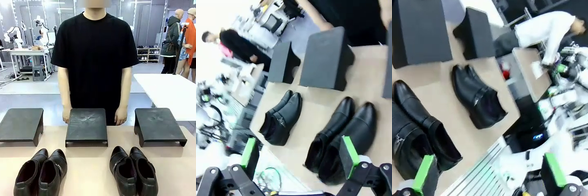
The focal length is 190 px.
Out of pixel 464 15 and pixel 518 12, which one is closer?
pixel 464 15

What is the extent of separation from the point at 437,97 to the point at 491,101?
0.704 feet

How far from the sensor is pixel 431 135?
0.43 metres

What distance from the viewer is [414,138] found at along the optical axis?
1.242 feet

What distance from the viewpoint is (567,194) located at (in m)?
0.10

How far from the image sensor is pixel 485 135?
77.1 centimetres

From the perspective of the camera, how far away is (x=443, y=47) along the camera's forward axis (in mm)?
622

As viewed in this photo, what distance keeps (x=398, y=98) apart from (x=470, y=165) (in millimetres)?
337

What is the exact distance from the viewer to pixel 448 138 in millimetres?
479

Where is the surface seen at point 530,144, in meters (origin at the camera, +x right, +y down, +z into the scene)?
(0.594, 0.666, 2.658)

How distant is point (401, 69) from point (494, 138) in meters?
0.49

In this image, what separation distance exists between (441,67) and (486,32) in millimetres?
354

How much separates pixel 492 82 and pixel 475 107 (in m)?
0.32

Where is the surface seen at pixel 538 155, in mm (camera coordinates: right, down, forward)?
(243, 285, 895)

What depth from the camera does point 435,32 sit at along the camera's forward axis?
1.944ft

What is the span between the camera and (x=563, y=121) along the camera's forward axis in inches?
96.03

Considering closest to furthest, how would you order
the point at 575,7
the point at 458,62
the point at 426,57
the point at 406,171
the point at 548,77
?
the point at 406,171
the point at 426,57
the point at 458,62
the point at 548,77
the point at 575,7

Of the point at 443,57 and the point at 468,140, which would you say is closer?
the point at 443,57

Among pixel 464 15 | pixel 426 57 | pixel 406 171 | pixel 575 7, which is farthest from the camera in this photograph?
pixel 575 7

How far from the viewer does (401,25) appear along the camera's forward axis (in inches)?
18.35

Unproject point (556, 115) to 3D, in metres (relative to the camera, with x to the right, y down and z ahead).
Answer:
(0.812, 0.215, 2.237)

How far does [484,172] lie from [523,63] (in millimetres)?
1316

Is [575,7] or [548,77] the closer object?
[548,77]
